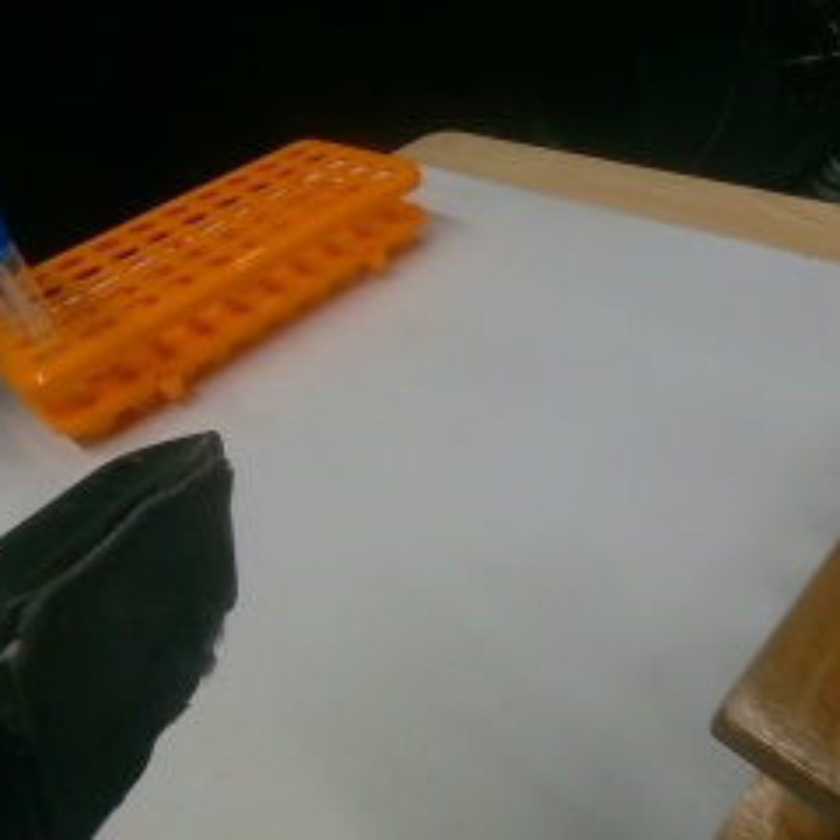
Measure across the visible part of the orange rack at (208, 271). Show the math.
Real size ≈ 23.8 cm
Opposite edges: (7, 385), (415, 168)
Apparent size = √((415 - 7)² + (385 - 168)²) = 462 px
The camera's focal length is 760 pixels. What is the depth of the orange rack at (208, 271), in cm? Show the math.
Distance from the camera = focal length · real size / apparent size = 760 · 23.8 / 462 = 39.2 cm
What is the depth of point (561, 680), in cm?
23.6
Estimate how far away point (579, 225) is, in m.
0.461
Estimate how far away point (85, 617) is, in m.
0.061
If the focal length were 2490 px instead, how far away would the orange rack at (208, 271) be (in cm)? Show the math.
Distance from the camera = focal length · real size / apparent size = 2490 · 23.8 / 462 = 128.3 cm
